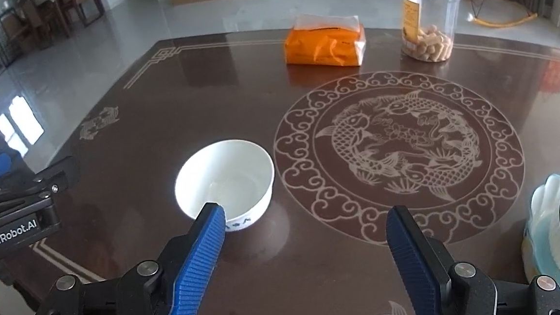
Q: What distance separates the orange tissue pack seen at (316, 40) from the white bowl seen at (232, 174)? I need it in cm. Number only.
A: 30.4
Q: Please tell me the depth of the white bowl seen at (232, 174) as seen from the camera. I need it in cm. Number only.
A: 35.1
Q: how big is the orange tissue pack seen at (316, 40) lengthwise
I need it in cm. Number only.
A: 14.7
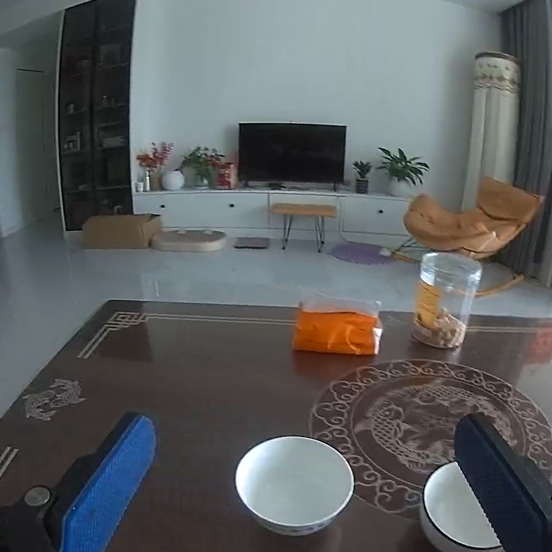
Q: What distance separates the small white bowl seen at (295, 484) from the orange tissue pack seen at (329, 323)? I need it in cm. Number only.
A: 31.4
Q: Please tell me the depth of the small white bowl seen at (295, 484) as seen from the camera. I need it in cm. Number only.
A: 36.5
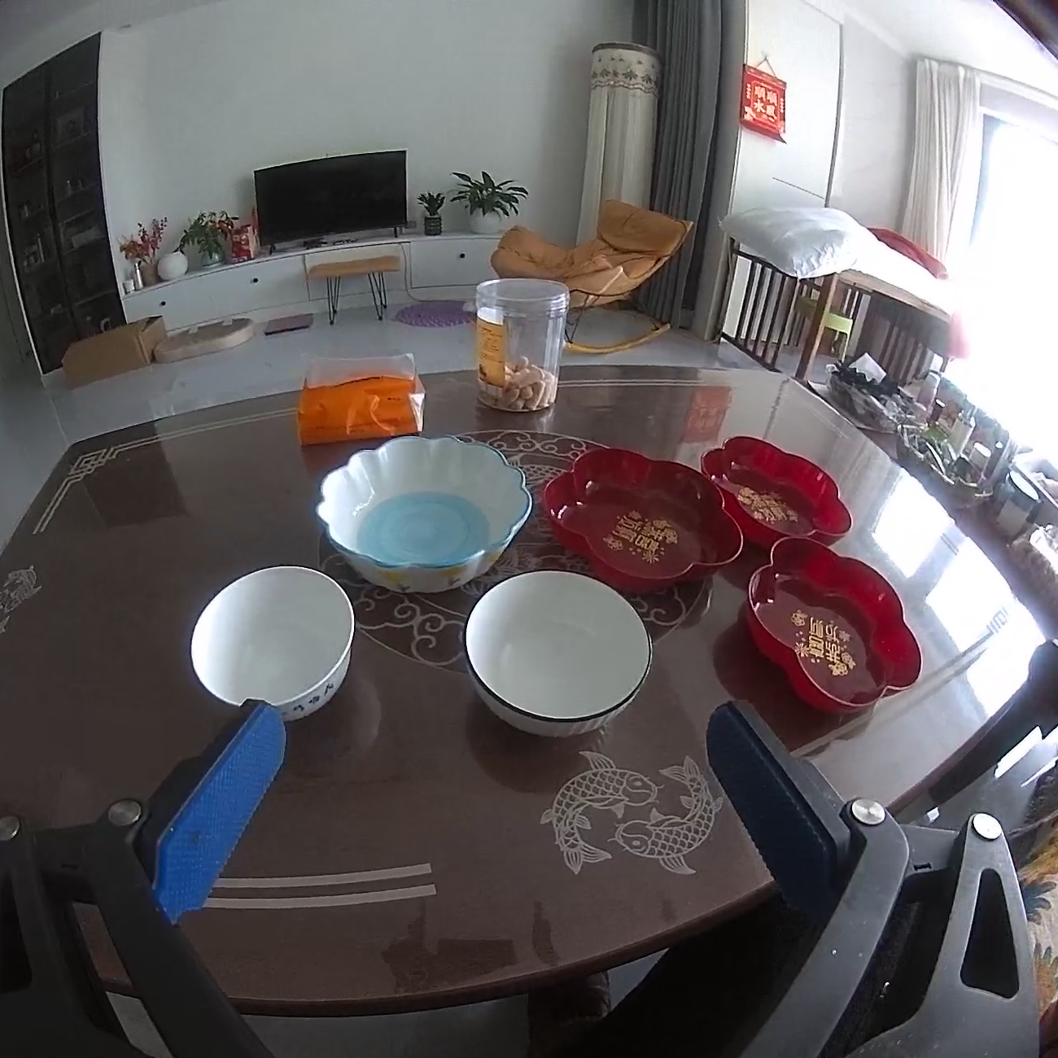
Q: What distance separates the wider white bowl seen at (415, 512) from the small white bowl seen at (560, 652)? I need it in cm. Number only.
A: 19.9
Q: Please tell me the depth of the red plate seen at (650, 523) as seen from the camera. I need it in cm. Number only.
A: 45.9
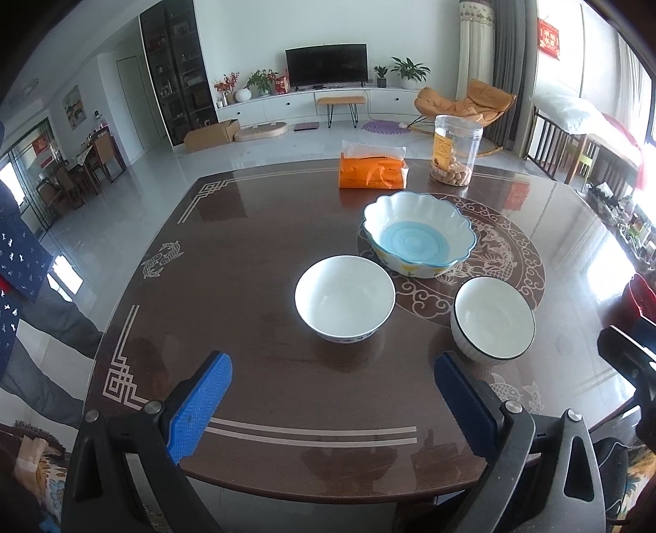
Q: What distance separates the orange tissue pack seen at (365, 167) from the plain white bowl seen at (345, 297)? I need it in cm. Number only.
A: 31.2
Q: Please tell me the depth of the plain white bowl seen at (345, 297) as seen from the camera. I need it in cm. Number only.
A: 31.7
